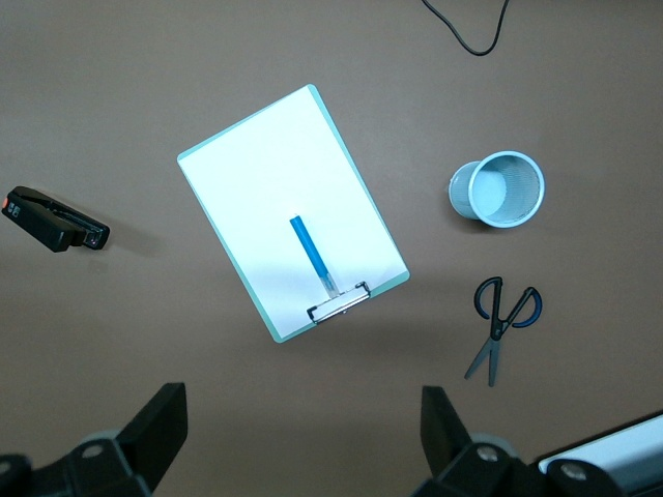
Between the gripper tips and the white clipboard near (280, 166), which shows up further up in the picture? the white clipboard near (280, 166)
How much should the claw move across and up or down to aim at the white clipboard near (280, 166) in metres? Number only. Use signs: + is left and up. 0.061, 0.131
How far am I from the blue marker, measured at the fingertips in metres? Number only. 0.414
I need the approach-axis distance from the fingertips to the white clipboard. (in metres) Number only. 0.423
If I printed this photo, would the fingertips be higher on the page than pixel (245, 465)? yes
